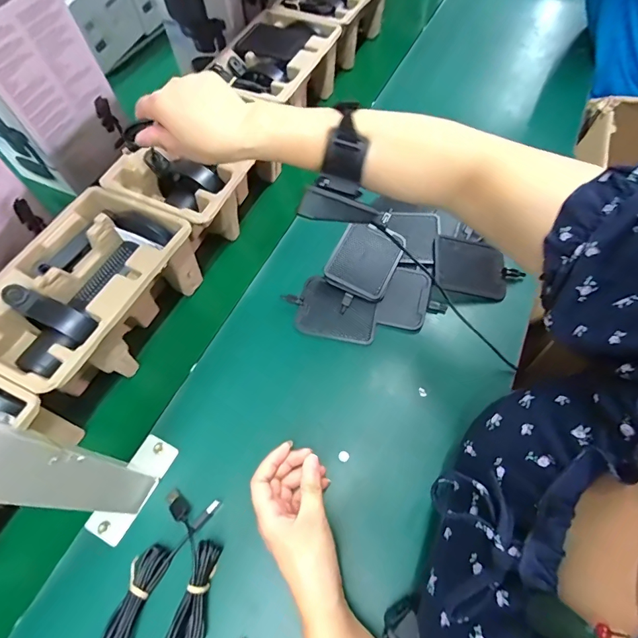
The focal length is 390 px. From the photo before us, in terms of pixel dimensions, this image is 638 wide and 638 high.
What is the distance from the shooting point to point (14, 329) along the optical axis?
43.7 cm

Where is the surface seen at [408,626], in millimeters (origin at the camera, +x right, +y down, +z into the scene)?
(72, 248, 319)

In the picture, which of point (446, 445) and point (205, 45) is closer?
point (446, 445)

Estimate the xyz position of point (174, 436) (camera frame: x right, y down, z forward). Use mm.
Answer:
(-158, 128, 444)

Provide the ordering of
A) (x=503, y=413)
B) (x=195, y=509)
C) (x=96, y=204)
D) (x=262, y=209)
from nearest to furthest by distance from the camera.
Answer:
1. (x=503, y=413)
2. (x=195, y=509)
3. (x=96, y=204)
4. (x=262, y=209)

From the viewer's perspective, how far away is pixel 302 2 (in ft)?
2.24

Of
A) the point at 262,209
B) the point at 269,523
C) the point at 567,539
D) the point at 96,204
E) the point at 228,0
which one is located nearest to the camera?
the point at 567,539

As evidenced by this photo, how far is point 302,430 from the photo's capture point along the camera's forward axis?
0.46 m

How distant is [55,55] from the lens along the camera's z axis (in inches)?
20.77

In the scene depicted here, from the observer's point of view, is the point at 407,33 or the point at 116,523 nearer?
the point at 116,523

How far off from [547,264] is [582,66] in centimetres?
77.4

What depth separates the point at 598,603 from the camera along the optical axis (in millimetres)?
178

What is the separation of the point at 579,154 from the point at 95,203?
0.74 metres

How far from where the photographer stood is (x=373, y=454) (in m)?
0.45

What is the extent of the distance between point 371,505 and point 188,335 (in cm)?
33.3

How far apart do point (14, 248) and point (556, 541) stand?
624 millimetres

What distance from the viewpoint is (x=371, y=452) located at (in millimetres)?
454

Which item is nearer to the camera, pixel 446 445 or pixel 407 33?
pixel 446 445

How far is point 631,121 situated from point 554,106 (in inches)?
9.88

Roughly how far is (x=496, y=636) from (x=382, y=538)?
0.20 metres

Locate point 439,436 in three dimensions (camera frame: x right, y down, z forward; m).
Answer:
(0.140, 0.135, 0.452)

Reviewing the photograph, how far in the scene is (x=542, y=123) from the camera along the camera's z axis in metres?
0.86

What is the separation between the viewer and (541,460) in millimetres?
243
